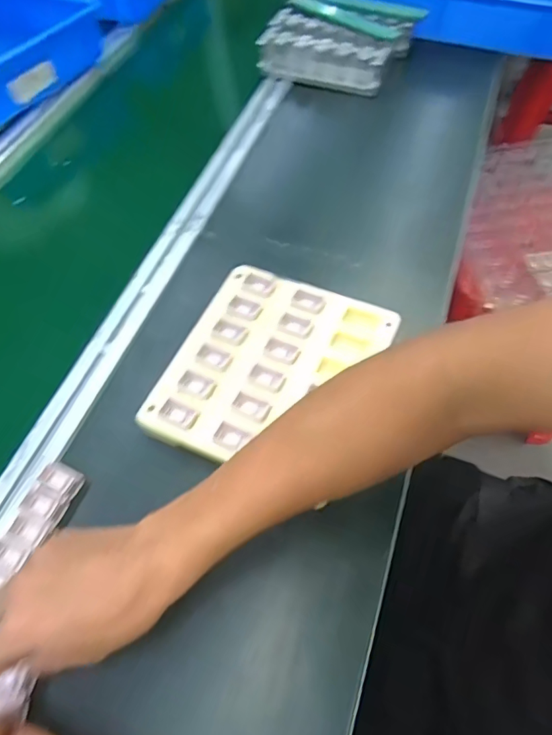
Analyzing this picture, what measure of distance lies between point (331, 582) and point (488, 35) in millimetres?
813

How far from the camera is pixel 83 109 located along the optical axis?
2.725 feet

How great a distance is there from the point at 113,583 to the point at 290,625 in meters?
0.162

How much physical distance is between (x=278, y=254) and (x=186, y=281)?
0.919ft

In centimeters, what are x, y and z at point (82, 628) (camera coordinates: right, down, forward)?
(-11.7, 15.7, 27.6)

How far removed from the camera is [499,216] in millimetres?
861

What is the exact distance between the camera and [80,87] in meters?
0.787

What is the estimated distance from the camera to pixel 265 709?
1.076 feet

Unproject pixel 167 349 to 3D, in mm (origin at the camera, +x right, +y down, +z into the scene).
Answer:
(-112, -19, 473)

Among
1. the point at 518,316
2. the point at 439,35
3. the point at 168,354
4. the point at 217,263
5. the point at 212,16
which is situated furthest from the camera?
the point at 212,16

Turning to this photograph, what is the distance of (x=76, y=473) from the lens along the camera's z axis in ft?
1.308

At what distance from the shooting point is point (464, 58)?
29.00 inches

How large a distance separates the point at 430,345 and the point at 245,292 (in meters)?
0.238

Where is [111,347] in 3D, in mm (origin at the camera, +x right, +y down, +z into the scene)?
(-170, -21, 473)

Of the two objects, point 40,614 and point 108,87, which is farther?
point 108,87

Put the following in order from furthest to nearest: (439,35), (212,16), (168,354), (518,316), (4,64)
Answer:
(212,16) → (439,35) → (4,64) → (168,354) → (518,316)

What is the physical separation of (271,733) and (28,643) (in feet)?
0.577

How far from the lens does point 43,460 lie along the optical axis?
1.335 ft

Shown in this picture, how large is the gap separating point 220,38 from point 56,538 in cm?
117.7

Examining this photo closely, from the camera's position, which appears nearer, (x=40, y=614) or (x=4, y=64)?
(x=40, y=614)

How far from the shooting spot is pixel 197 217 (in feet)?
1.879

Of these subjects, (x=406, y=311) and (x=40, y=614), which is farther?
(x=406, y=311)

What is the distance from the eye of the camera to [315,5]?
0.734m
